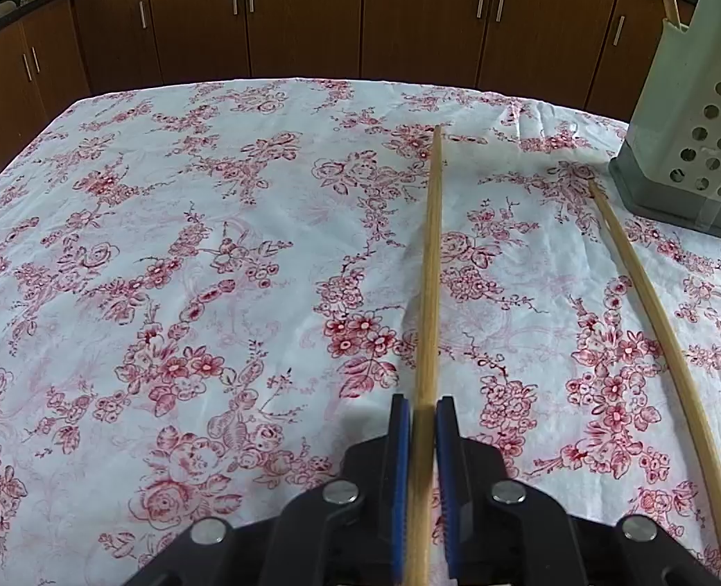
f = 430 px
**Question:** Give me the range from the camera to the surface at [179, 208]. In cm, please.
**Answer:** Approx. 20.2 cm.

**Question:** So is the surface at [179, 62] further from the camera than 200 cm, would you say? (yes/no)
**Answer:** No.

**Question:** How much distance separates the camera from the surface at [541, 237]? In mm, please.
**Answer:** Approx. 185 mm.

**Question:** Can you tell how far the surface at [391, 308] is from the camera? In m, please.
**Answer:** Approx. 0.159 m.

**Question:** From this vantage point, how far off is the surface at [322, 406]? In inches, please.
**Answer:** Approx. 5.2 in.

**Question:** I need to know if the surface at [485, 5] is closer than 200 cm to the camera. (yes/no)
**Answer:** Yes.

